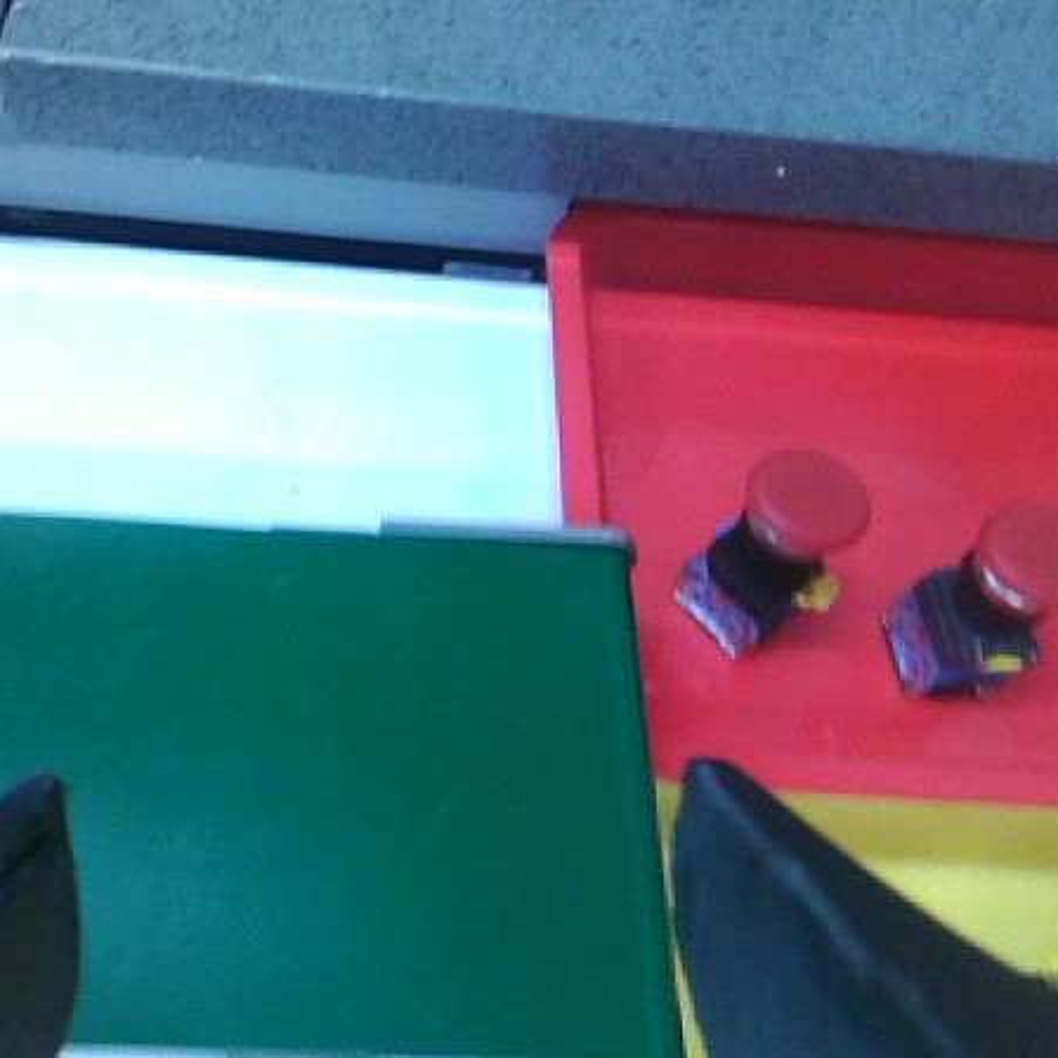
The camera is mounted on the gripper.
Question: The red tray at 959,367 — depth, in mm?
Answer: 493 mm

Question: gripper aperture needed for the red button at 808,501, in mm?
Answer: 36 mm

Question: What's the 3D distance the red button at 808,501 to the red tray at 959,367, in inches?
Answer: 7.4 in

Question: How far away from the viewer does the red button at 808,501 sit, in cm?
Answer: 35.7 cm

